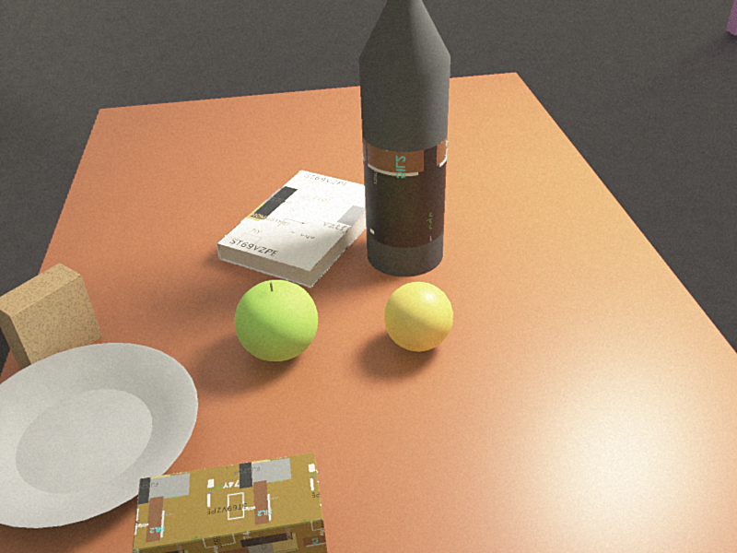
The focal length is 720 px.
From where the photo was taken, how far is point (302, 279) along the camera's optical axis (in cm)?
78.9

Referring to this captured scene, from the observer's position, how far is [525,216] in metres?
0.885

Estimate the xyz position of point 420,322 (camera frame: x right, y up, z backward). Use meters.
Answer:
(0.048, -0.042, -0.659)

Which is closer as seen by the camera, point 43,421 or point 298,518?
point 298,518

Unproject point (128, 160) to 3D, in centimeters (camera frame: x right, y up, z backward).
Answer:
(-34.6, 16.7, -103.3)

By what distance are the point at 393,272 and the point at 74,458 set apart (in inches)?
14.60

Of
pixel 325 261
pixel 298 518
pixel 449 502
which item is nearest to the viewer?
pixel 298 518

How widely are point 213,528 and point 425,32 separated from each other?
1.492ft

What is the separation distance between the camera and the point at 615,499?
56.4cm

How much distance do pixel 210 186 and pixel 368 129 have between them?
335 millimetres

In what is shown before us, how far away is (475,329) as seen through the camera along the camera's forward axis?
725mm

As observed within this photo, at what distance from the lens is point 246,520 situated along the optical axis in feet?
1.571

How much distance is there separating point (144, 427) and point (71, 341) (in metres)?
0.136

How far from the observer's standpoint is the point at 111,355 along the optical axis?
27.03 inches

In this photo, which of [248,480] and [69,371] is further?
[69,371]

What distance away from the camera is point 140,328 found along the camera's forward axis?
2.438 feet

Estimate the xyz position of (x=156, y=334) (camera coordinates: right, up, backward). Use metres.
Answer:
(-0.218, -0.059, -0.736)

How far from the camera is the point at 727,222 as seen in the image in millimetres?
2005

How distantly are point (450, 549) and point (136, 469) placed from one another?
0.862 feet

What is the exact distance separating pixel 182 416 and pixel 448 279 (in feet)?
1.057

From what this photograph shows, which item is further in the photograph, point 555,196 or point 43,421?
point 555,196

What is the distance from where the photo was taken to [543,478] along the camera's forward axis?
1.907 feet

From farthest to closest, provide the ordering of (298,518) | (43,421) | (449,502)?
(43,421)
(449,502)
(298,518)
